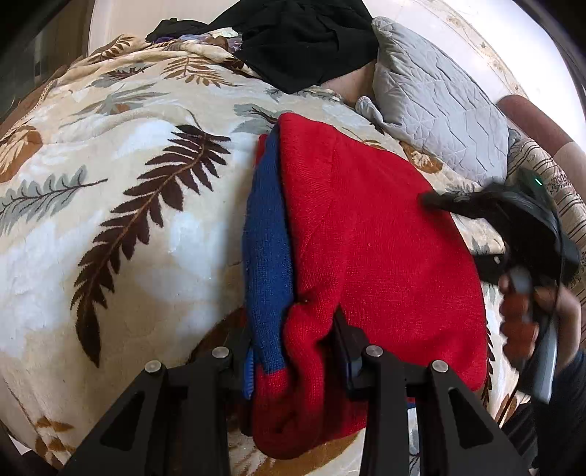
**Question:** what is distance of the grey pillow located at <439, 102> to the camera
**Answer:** Maybe 13.5 in.

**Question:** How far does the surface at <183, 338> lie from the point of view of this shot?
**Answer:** That's 3.9 in.

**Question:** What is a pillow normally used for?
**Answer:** It supports a person's head while they rest or sleep.

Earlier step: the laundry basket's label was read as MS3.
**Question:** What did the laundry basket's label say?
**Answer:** MS3

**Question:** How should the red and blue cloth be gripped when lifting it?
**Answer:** Pinch a raised fold firmly

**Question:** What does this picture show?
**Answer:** A bunched red and blue cloth lies on a bed with a leaf-patterned sheet, with dark gripper fingers in front and a hand holding a dark device on the right.

